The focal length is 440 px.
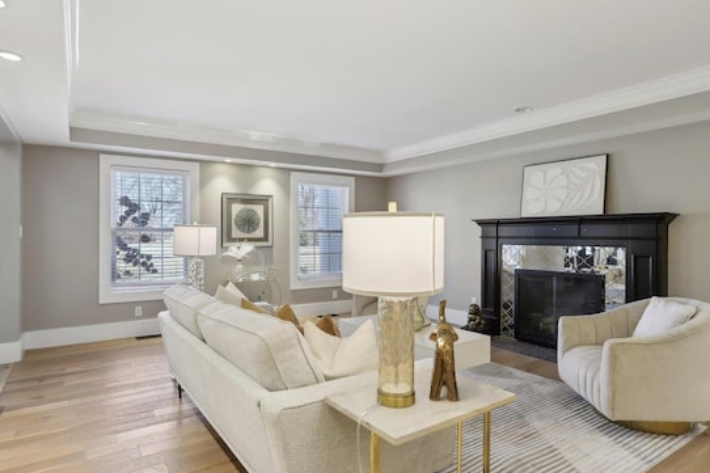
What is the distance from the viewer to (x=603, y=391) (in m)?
2.66

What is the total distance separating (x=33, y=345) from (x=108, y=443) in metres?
2.83

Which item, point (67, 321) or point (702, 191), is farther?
point (67, 321)

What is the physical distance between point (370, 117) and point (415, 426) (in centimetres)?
370

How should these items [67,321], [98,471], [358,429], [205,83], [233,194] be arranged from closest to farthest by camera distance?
[358,429], [98,471], [205,83], [67,321], [233,194]

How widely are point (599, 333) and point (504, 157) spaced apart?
2.64 meters

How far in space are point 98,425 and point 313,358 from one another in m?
1.88

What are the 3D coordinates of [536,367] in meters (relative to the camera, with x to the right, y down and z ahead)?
(1.66, 1.20, 3.99)

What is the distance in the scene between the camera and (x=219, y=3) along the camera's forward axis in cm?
235

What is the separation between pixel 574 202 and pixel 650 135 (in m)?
0.88

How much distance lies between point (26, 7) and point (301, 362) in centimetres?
193

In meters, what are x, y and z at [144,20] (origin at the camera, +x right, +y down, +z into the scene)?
(-1.21, -1.25, 2.53)

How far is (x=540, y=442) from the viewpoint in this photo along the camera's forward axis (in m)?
2.54

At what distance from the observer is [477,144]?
514cm

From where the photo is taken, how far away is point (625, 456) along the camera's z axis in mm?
2384

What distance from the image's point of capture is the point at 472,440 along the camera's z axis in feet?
8.43

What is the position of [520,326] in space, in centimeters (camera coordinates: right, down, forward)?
(189, 103, 496)

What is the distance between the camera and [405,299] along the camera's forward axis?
161cm

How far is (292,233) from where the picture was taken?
6.29 meters

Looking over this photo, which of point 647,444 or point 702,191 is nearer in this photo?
point 647,444

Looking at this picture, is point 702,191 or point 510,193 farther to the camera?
point 510,193

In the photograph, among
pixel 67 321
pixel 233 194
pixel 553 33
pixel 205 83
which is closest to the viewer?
pixel 553 33

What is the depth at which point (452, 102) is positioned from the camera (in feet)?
13.5
